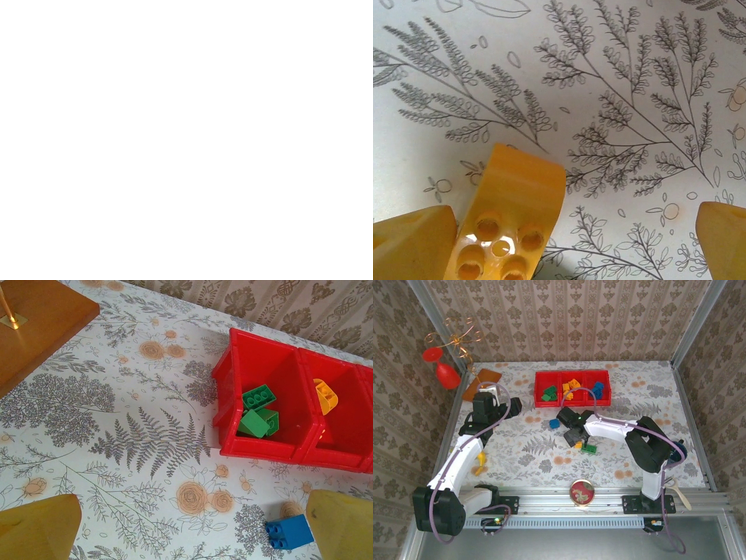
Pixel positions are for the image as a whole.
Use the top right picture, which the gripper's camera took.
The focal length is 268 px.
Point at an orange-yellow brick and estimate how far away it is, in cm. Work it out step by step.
Position in the image: (513, 218)
Edge pixels: (470, 209), (547, 241)
Size in the image = √((547 - 470)² + (241 - 209)²) = 83 px
Physical size ≈ 3.1 cm
Distance from the camera = focal length × physical size / size in the image = 268 × 3.1 / 83 = 10.0 cm
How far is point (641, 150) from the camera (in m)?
0.13
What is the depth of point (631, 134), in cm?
12.5
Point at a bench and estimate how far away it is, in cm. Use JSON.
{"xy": [626, 54], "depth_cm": 11.8}
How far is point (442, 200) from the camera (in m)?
0.11
